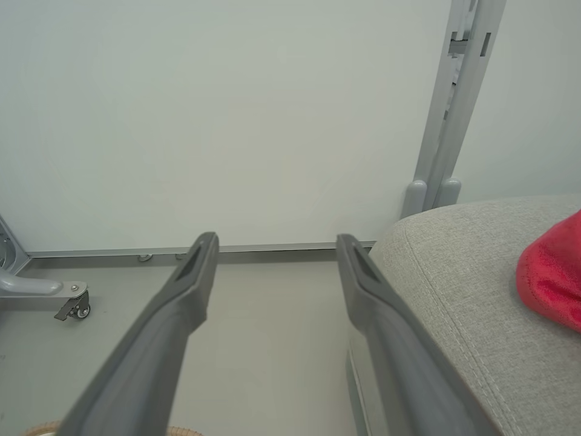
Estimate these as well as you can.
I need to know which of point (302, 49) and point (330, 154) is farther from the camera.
point (330, 154)
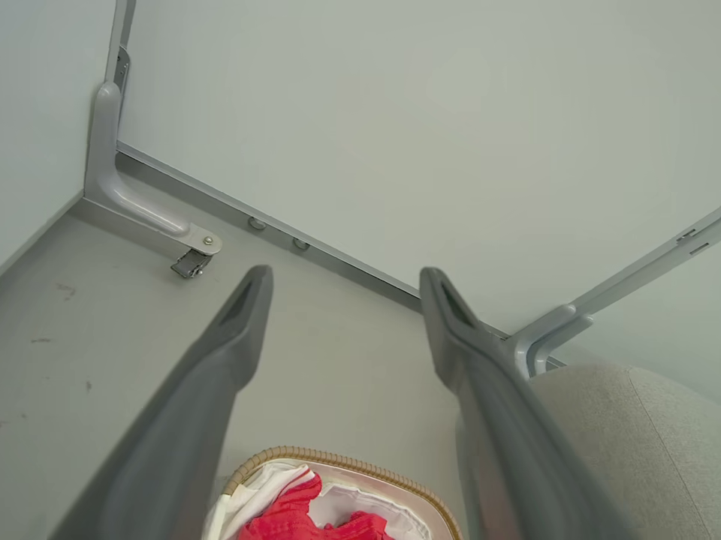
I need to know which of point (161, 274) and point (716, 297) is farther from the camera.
point (716, 297)
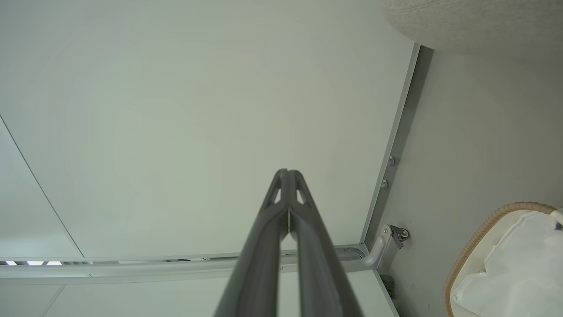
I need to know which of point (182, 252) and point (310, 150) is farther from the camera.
point (182, 252)
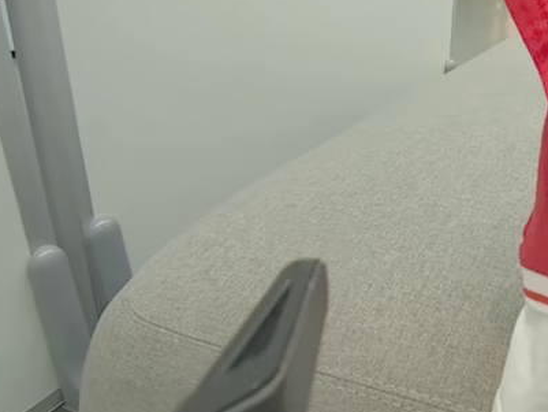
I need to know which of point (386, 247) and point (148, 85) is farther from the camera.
point (148, 85)
